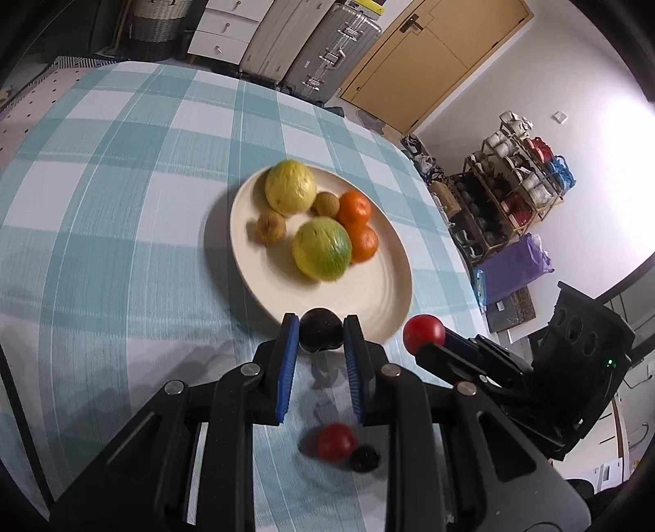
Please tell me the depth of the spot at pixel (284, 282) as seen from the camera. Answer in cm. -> Approximately 22.5cm.
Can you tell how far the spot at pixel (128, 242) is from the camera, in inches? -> It's roughly 6.3in from the lens.
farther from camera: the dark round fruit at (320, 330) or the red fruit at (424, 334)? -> I'd go with the red fruit.
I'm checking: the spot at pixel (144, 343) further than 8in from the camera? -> No
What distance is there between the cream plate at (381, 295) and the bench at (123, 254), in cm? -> About 26.5cm.
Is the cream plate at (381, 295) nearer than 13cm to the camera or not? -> No
